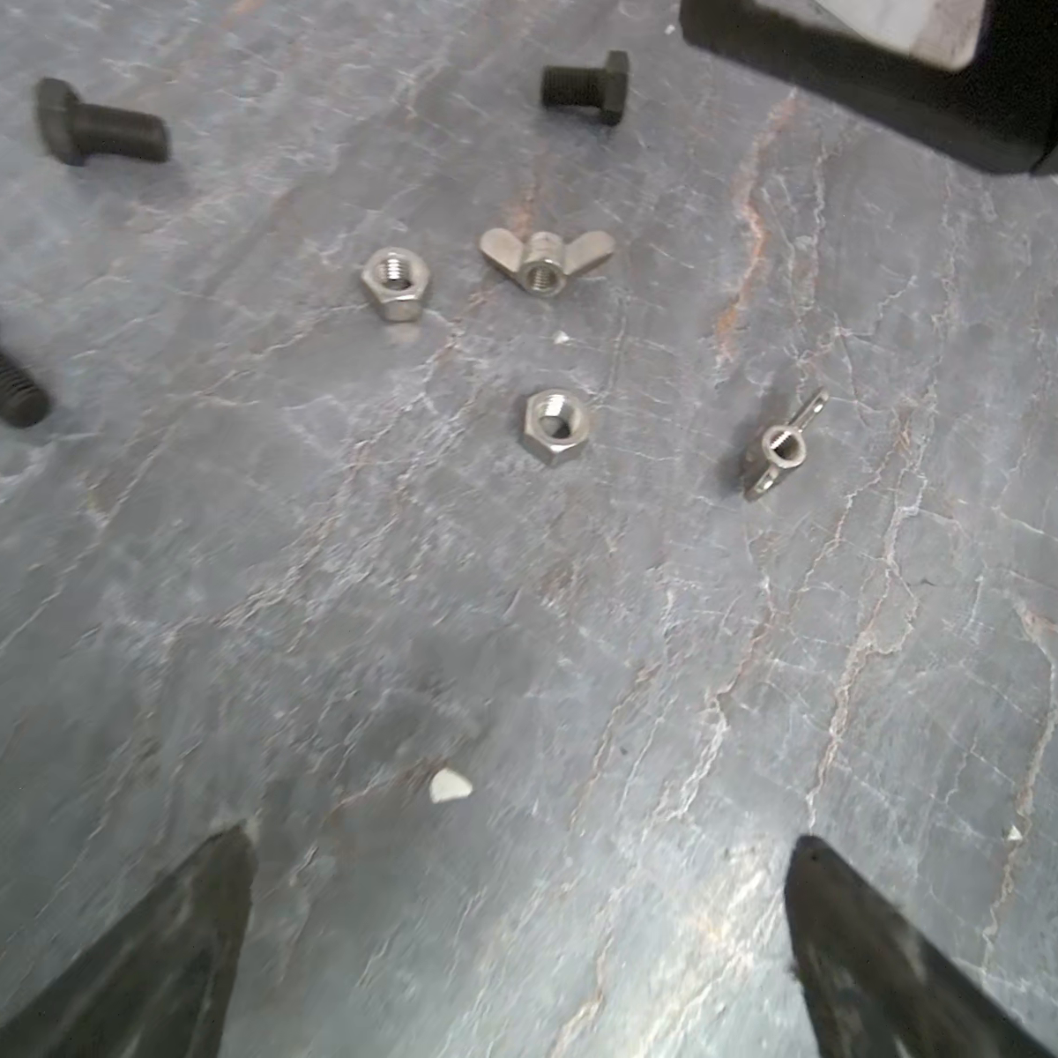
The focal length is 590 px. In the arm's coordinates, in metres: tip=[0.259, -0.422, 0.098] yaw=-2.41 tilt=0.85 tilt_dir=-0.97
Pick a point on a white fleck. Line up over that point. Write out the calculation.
White fleck: pixel (450, 787)
Spot straight below the gripper: (469, 819)
Gap right in the picture ≈ -0.006 m
Gap up in the picture ≈ 0.008 m
Picture right, in the arm's axes = (cos(yaw), sin(yaw)) = (cos(-2.41), sin(-2.41)) = (-0.744, -0.668)
Picture up, in the arm's axes = (-sin(yaw), cos(yaw)) = (0.668, -0.744)
Move = gap right × picture right + gap up × picture up = -0.006 × (-0.744, -0.668) + 0.008 × (0.668, -0.744) = (0.010, -0.002) m
Target = tip + move = (0.259, -0.422) + (0.010, -0.002) = (0.269, -0.424) m
Length of the move = √(0.010² + (-0.002)²) = 0.010 m
Lined up to begin with (within 0.02 m)? 0.010 < 0.02, so yes
